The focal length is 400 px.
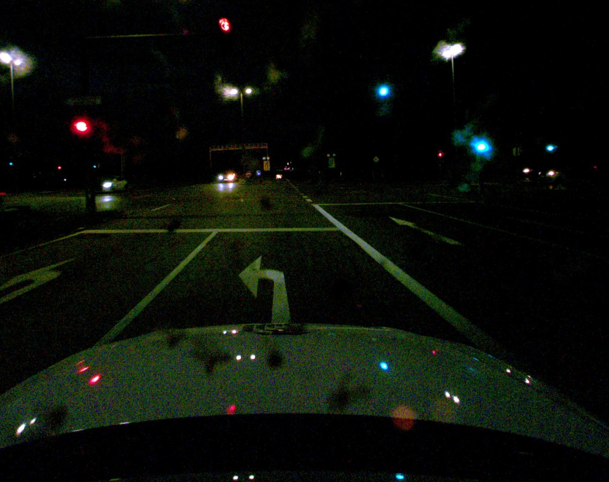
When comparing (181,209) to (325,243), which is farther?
(181,209)

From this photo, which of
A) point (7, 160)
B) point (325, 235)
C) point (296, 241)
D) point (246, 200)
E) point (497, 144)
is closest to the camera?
point (296, 241)

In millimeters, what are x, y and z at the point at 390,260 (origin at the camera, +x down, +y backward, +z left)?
(303, -7002, -1422)

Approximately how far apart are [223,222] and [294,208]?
4704 mm

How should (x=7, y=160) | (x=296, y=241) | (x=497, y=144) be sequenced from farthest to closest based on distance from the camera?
(x=497, y=144) → (x=7, y=160) → (x=296, y=241)

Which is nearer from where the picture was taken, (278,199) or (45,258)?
(45,258)

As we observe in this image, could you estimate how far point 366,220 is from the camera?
12.2 m

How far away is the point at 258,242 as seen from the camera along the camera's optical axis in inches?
344

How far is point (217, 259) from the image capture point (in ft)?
23.6

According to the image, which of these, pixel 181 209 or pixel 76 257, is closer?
pixel 76 257

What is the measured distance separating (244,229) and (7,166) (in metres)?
31.0

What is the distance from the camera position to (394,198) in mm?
21250

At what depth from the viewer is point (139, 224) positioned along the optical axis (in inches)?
461

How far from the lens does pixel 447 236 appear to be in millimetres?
9336

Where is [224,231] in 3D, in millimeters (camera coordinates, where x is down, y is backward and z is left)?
(-238, -10419, 2108)

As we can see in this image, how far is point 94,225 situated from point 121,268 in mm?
6237

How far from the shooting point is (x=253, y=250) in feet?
26.0

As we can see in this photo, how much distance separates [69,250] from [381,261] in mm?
6217

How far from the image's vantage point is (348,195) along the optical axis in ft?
77.9

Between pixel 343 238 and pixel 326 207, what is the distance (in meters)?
7.73

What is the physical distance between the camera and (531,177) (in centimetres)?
3977

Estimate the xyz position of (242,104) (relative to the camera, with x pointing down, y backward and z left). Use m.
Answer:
(-16.18, -46.00, 7.53)

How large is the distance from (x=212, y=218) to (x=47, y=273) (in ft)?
24.0
